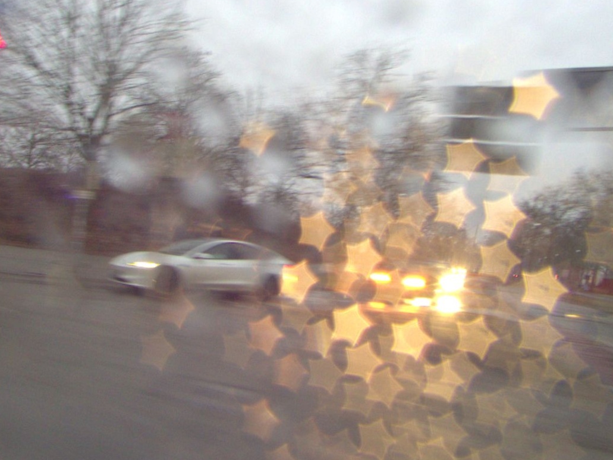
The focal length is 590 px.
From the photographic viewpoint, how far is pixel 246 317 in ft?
36.9

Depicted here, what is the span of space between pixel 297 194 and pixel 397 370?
1835 inches

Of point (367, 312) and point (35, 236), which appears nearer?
point (367, 312)

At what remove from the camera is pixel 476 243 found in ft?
44.1

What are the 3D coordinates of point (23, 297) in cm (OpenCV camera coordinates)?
(-503, 116, 1016)

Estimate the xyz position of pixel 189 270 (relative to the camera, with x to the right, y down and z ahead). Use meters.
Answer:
(-2.69, 0.90, 13.28)

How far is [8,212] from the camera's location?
23.7 m

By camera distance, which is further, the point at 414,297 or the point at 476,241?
the point at 414,297

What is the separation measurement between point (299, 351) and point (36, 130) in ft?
61.3

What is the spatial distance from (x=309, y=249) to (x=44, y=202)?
3248cm

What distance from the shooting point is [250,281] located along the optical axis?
14.4 m

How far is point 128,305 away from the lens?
10840mm

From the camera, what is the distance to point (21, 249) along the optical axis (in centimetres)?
2091

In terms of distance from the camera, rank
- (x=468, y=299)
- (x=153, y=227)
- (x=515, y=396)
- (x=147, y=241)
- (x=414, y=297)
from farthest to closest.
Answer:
(x=153, y=227) > (x=147, y=241) > (x=414, y=297) > (x=468, y=299) > (x=515, y=396)

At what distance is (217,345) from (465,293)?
7.03m

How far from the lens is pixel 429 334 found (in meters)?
11.8

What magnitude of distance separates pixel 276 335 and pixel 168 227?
65.2 ft

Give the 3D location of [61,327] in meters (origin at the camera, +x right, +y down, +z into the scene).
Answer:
(-3.41, 1.30, 7.95)

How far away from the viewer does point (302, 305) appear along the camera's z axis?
48.9 feet

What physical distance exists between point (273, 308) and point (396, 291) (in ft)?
26.4

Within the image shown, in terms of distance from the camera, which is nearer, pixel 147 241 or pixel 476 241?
pixel 476 241

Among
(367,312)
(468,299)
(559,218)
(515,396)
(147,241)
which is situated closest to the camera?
(515,396)

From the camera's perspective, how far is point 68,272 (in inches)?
642
